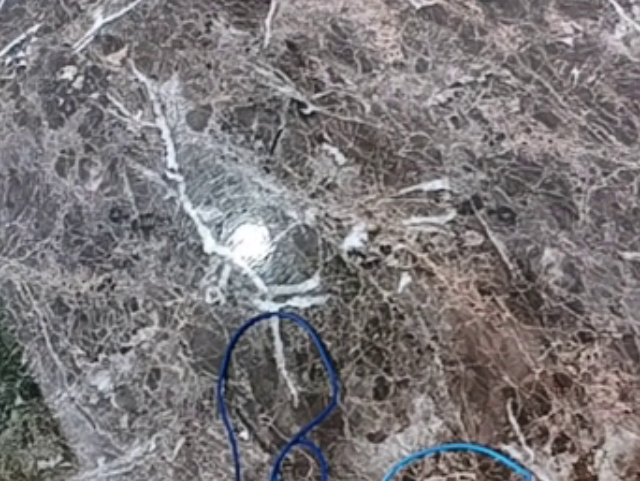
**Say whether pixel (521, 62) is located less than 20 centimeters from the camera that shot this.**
No

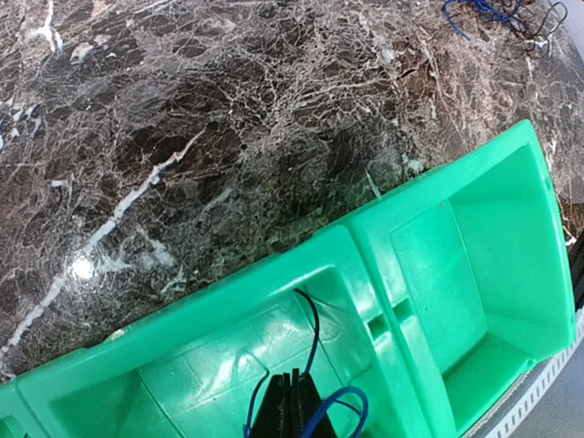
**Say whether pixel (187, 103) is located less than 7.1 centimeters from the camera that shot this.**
No

